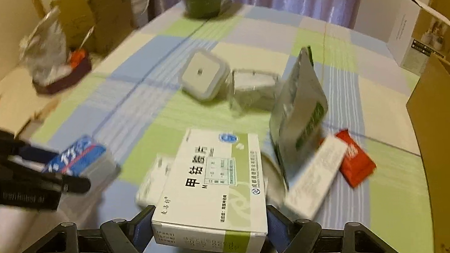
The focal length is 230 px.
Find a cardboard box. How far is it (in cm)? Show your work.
Position in the image: (211, 206)
Endpoints: (164, 187), (265, 195)
Apparent size = √((265 - 164)² + (195 - 187)²) = 101 px
Actual size ≈ 6.1 cm
Distance from the camera = focal length · actual size / apparent size = 230 · 6.1 / 101 = 13.9 cm
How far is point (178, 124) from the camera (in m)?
0.305
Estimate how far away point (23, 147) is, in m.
0.185
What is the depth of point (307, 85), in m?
0.233
